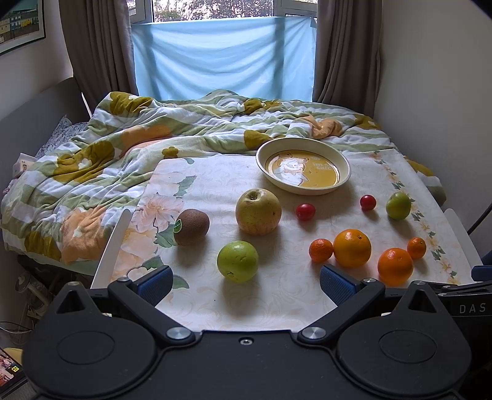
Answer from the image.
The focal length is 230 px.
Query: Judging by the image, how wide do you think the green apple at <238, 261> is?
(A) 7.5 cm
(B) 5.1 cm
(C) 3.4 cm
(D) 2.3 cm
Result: B
